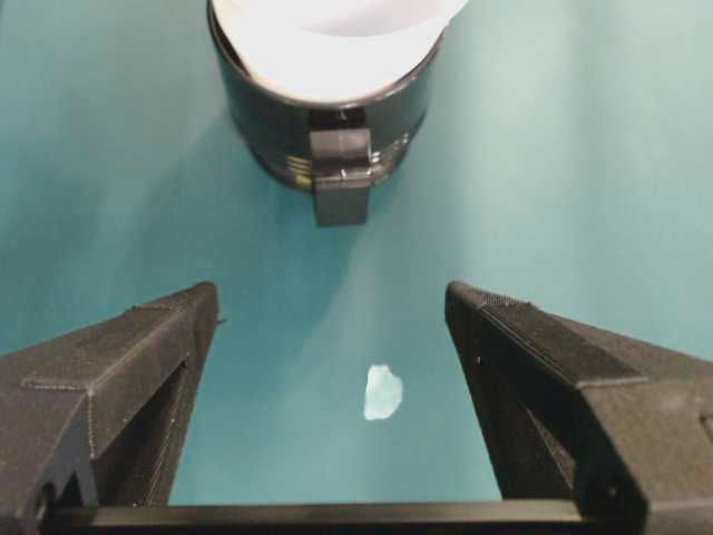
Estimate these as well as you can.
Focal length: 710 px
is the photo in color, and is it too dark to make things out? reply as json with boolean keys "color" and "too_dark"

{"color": true, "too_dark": false}

Which sits further from the lens, pixel 475,117 or the spot seen at 277,123?

pixel 475,117

Less than 30 cm between the lens and pixel 431,366?

Yes.

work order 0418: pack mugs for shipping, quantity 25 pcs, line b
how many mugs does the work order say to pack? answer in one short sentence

the work order says to pack 25 pcs.

Could you figure out which of pixel 194,274 and pixel 513,348 is farther away?

pixel 194,274

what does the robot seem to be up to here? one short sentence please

it looks like the gripper is lining up to grab the mug by its handle.

How far off is pixel 511,517 from whoever took this picture, in cm? Leave out the unit.

7.6

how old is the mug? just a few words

can't tell from a photo

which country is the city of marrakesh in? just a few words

it's in morocco

